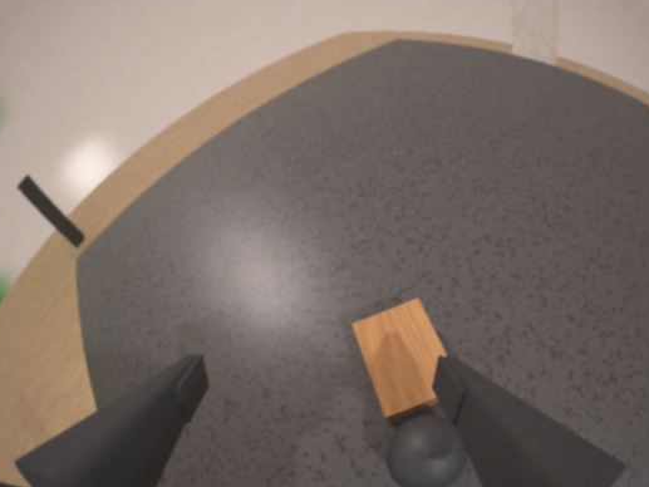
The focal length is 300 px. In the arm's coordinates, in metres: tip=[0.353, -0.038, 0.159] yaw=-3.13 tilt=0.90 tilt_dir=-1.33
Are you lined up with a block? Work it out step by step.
Block: pixel (401, 358)
Going straight down, the gripper lands at: (352, 404)
Error right in the picture ≈ 0.031 m
Error up in the picture ≈ 0.019 m
Picture right, in the arm's axes = (cos(yaw), sin(yaw)) = (cos(-3.13), sin(-3.13)) = (-1.000, -0.012)
Picture up, in the arm's axes = (-sin(yaw), cos(yaw)) = (0.012, -1.000)
Move = error right × picture right + error up × picture up = 0.031 × (-1.000, -0.012) + 0.019 × (0.012, -1.000) = (-0.031, -0.019) m
Target = tip + move = (0.353, -0.038) + (-0.031, -0.019) = (0.322, -0.057) m
Length of the move = √((-0.031)² + (-0.019)²) = 0.036 m
Lined up (within 0.02 m)? 0.036 ≥ 0.02, so no
